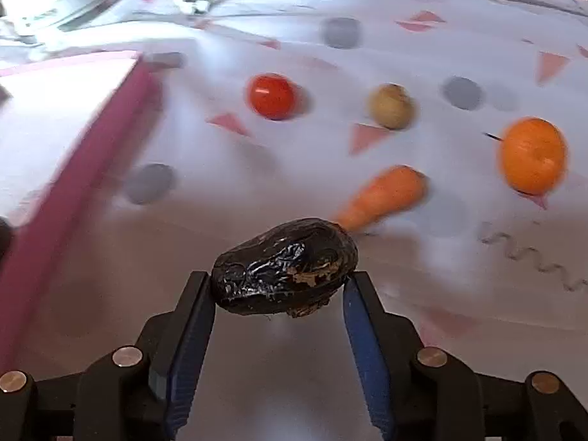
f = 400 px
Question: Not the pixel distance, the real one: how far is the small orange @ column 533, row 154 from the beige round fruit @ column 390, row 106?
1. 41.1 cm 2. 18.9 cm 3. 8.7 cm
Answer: 3

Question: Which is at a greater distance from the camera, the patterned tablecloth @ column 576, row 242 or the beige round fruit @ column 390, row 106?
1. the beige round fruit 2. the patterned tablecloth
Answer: 1

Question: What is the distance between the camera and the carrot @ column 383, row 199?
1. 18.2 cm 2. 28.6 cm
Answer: 1

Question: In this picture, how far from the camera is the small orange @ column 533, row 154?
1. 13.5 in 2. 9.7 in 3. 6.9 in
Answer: 3

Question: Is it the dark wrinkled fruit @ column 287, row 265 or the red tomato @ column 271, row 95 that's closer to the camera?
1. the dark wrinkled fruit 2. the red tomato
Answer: 1

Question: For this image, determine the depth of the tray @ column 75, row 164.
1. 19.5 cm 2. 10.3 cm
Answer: 1

